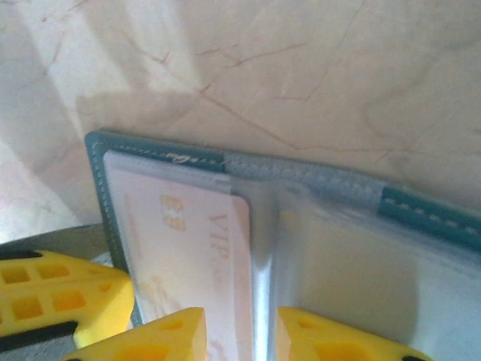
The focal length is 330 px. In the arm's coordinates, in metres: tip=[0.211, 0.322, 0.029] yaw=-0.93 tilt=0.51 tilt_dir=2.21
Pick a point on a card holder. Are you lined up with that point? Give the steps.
Card holder: at (348, 247)
Where the gripper would land: (255, 301)
Error right in the picture ≈ 0.025 m
Error up in the picture ≈ 0.028 m
Picture right, in the arm's axes = (cos(yaw), sin(yaw)) = (cos(-0.93), sin(-0.93)) = (0.598, -0.802)
Picture up, in the arm's axes = (-sin(yaw), cos(yaw)) = (0.802, 0.598)
Move = error right · picture right + error up · picture up = 0.025 · (0.598, -0.802) + 0.028 · (0.802, 0.598) = (0.037, -0.003) m
Target = tip + move = (0.211, 0.322) + (0.037, -0.003) = (0.248, 0.319) m
Length of the move = √(0.037² + (-0.003)²) = 0.037 m
Lined up (within 0.02 m)? 0.037 ≥ 0.02, so no
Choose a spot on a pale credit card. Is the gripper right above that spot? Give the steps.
Pale credit card: at (185, 233)
Where the gripper would land: (255, 301)
Error right in the picture ≈ -0.025 m
Error up in the picture ≈ 0.018 m
Picture right, in the arm's axes = (cos(yaw), sin(yaw)) = (cos(-0.93), sin(-0.93)) = (0.598, -0.802)
Picture up, in the arm's axes = (-sin(yaw), cos(yaw)) = (0.802, 0.598)
Move = error right · picture right + error up · picture up = -0.025 · (0.598, -0.802) + 0.018 · (0.802, 0.598) = (-0.001, 0.031) m
Target = tip + move = (0.211, 0.322) + (-0.001, 0.031) = (0.210, 0.353) m
Length of the move = √((-0.001)² + 0.031²) = 0.031 m
Lined up (within 0.02 m)? 0.031 ≥ 0.02, so no
